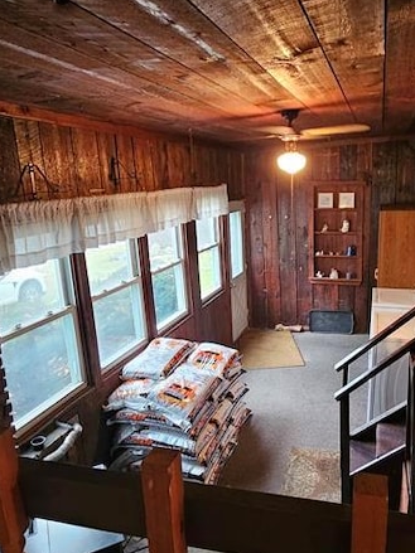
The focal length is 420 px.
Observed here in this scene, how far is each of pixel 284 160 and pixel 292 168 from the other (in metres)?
0.09

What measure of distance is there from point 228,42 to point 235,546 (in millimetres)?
1350

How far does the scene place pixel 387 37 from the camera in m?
1.28

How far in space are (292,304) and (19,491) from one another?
5.74 meters

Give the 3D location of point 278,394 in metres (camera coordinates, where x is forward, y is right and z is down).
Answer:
(4.41, 0.80, 1.29)

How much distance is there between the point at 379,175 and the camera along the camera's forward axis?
17.3ft

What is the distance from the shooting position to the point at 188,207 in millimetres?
4069

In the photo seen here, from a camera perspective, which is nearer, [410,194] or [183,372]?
[183,372]

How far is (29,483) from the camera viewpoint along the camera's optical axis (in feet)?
2.03

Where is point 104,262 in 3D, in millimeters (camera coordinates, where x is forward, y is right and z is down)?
(3326, -720, -93)

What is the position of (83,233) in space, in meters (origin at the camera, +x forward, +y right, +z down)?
(2.75, -0.71, -0.25)

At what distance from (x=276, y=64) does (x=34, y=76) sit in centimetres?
95

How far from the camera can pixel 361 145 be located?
5278 mm

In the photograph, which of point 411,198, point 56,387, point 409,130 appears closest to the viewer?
point 56,387

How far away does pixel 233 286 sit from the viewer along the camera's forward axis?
583 cm

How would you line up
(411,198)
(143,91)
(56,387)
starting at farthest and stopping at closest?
(411,198) → (56,387) → (143,91)

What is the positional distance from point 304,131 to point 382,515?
3479 millimetres

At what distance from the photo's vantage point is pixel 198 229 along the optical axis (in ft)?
16.1

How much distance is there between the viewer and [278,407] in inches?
164

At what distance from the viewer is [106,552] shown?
67.1 inches

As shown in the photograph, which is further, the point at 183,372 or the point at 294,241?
the point at 294,241

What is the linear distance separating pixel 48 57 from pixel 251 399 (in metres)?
3.63

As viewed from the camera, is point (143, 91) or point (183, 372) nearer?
point (143, 91)
